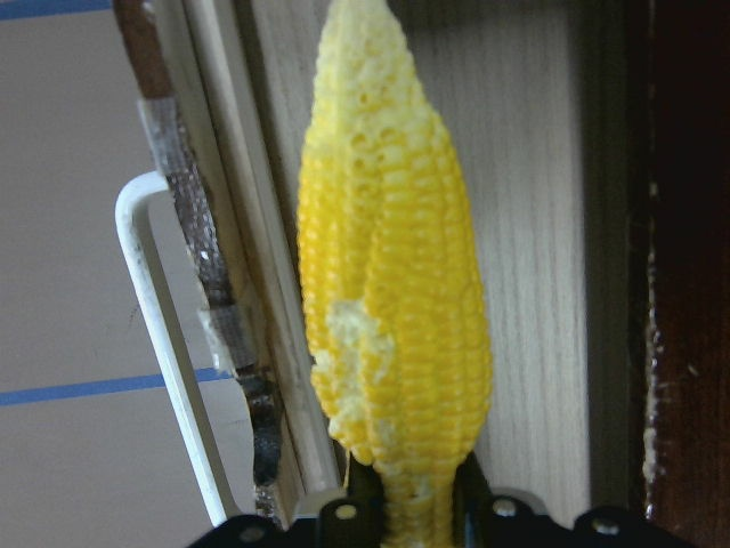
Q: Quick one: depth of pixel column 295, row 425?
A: around 20.8 centimetres
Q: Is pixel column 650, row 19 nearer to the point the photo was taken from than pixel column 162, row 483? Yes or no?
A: yes
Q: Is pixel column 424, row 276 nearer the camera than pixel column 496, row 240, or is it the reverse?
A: pixel column 424, row 276
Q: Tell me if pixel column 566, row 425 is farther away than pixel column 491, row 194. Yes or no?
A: yes
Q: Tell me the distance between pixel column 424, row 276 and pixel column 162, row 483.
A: around 35.6 centimetres
